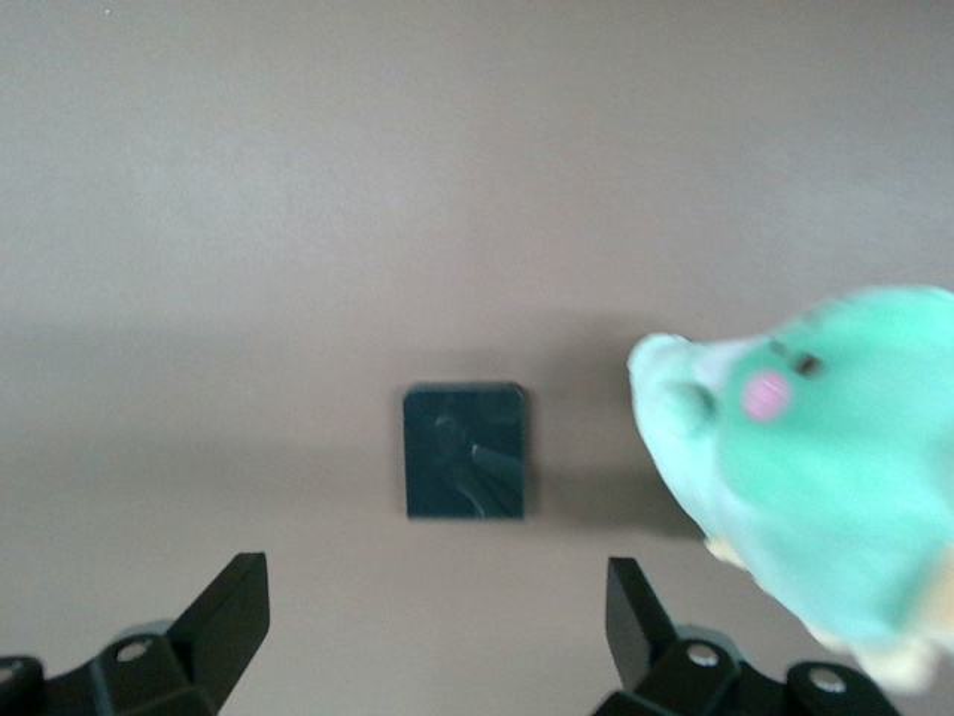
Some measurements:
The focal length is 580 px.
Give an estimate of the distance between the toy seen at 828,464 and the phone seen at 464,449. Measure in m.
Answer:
0.207 metres
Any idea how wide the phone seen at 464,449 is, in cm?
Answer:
7.5 centimetres
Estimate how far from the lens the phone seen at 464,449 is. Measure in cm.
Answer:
34.8 centimetres
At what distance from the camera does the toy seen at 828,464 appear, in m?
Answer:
0.179 metres
